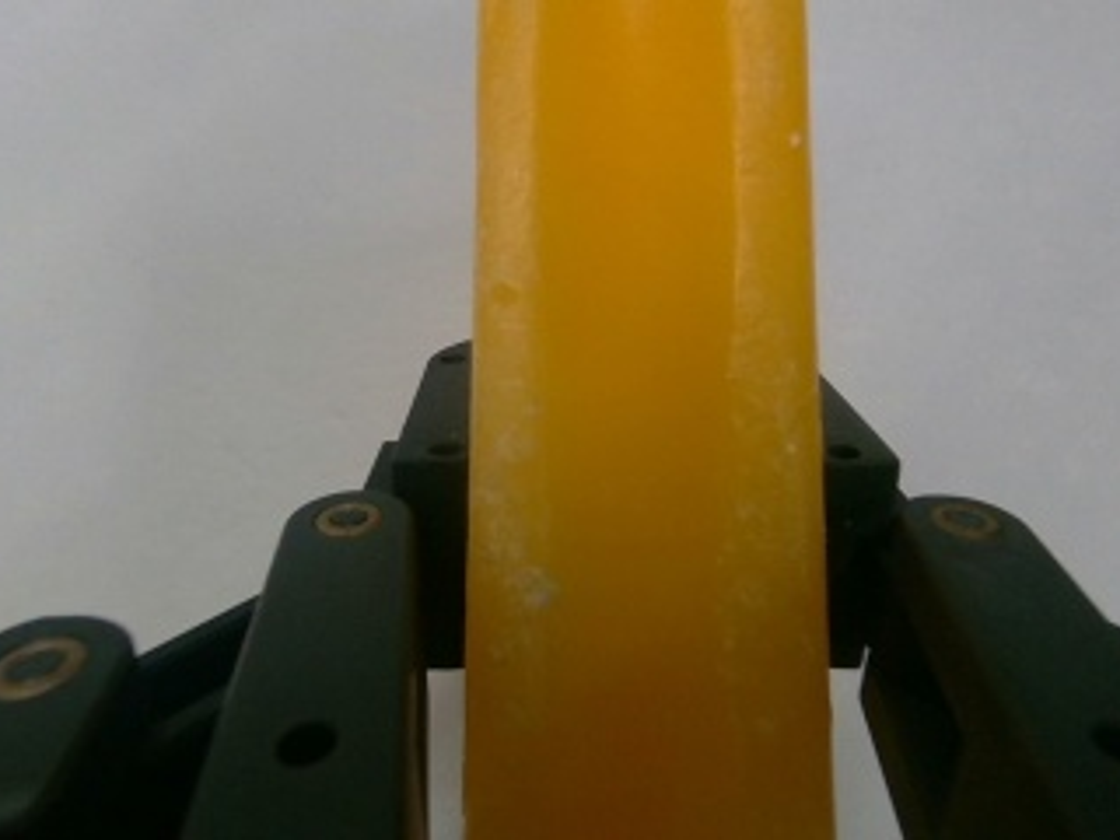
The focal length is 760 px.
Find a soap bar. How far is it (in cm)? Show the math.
Location: (649, 715)
Edge pixels: (474, 420), (817, 420)
Apparent span = 817 - 474 = 343 px
True span ≈ 3.3 cm
Depth = focal length × true span / apparent span = 760 × 3.3 / 343 = 7.3 cm
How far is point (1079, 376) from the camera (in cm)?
15.3
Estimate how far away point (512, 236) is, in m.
0.07
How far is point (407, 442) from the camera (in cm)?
8.7
